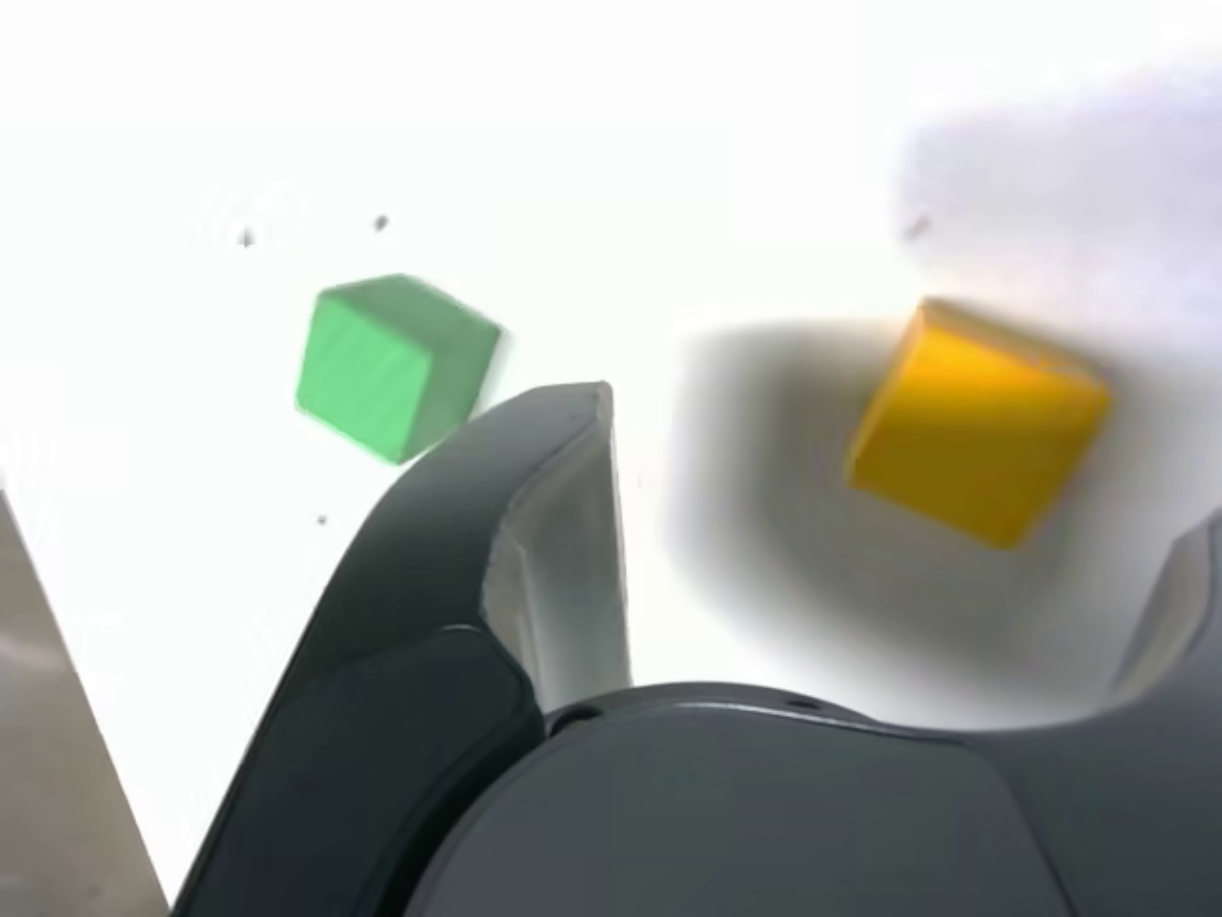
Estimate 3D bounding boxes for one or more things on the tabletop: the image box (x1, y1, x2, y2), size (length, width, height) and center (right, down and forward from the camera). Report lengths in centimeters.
- yellow cube: [848, 302, 1109, 548]; [4.3, 4.1, 3.8]; [8.5, -1.1, 17.9] cm
- green cube: [296, 275, 500, 464]; [4.3, 4.0, 4.1]; [-6.2, -3.0, 22.8] cm

